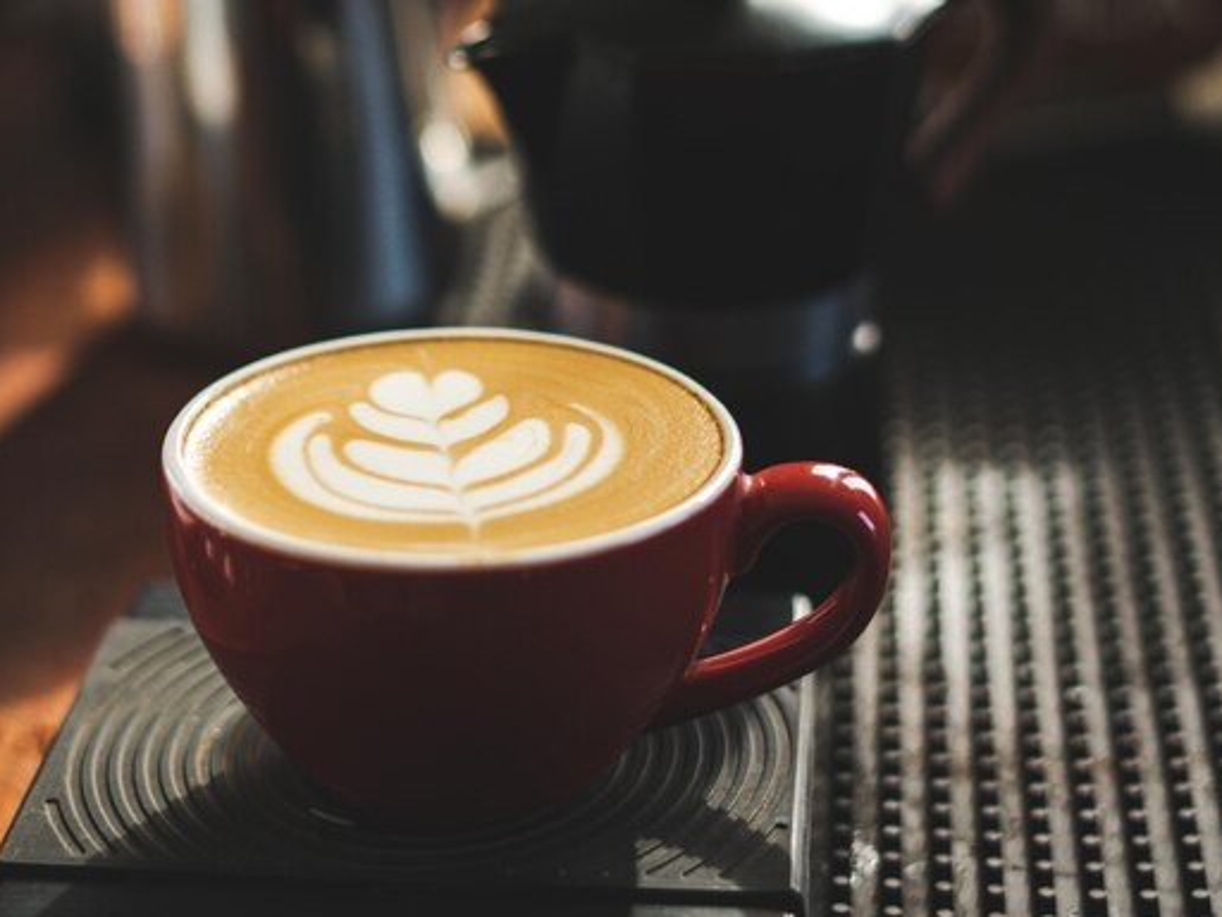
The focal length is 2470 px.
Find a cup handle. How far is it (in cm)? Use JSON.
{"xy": [829, 614], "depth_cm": 43.2}
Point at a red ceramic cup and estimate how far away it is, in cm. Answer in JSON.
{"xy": [507, 638], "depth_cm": 39.1}
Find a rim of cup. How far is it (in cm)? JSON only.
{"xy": [440, 559], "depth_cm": 38.6}
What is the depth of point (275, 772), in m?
0.435
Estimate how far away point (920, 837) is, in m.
0.460
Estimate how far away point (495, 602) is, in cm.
38.7
